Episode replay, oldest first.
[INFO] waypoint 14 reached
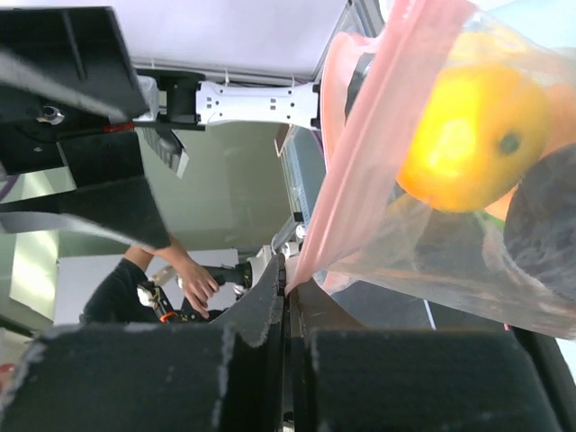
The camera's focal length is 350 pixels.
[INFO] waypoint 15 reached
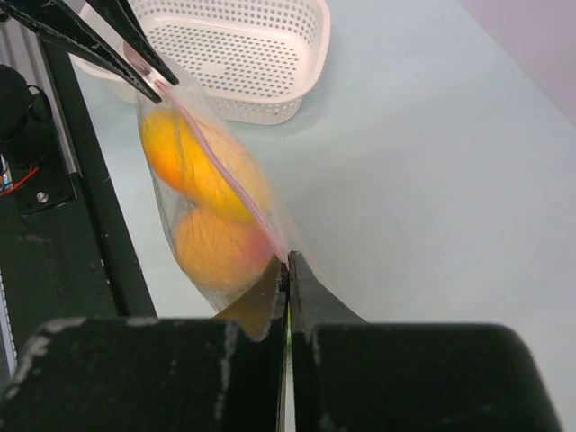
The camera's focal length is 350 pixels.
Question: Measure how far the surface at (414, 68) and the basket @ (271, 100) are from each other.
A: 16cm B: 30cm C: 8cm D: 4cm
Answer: B

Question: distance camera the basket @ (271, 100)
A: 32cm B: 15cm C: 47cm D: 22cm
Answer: C

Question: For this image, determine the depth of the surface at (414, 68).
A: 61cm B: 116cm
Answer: A

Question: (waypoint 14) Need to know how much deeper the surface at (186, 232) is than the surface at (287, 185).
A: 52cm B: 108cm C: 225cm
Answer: B

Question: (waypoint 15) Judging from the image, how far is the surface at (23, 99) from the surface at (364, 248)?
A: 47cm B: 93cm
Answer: A

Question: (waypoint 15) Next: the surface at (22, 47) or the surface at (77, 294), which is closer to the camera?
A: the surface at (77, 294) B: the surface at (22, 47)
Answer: A

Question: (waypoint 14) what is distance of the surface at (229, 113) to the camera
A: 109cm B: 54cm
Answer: B

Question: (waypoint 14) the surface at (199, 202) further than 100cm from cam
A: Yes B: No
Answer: A

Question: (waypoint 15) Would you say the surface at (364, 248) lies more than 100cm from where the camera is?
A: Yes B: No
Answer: B

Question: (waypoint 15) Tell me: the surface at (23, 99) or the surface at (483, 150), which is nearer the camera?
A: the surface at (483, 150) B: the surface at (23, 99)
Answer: B

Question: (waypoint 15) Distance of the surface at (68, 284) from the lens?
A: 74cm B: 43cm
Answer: B

